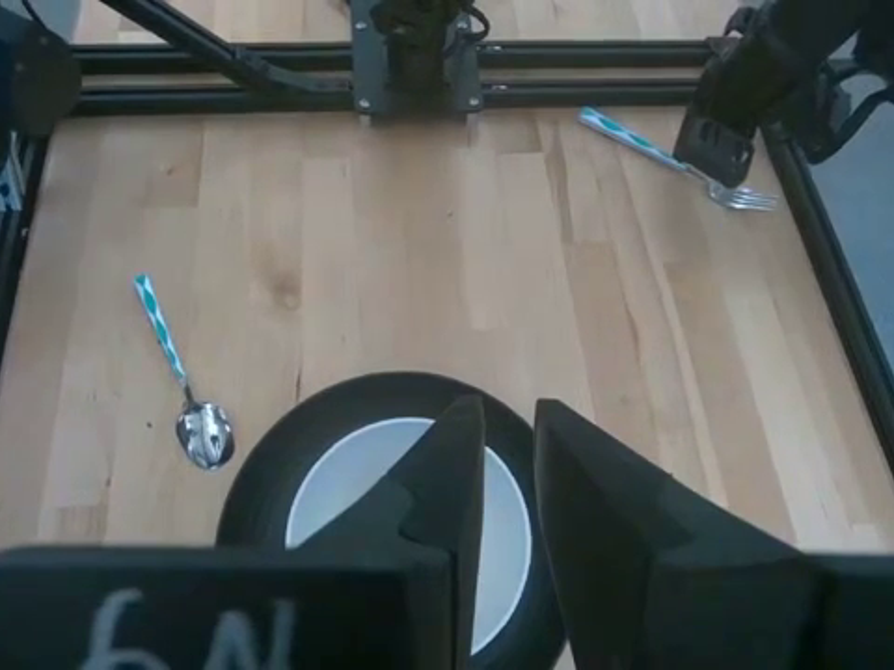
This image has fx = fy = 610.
The spoon sits 41 centimetres from the gripper's fingertips.
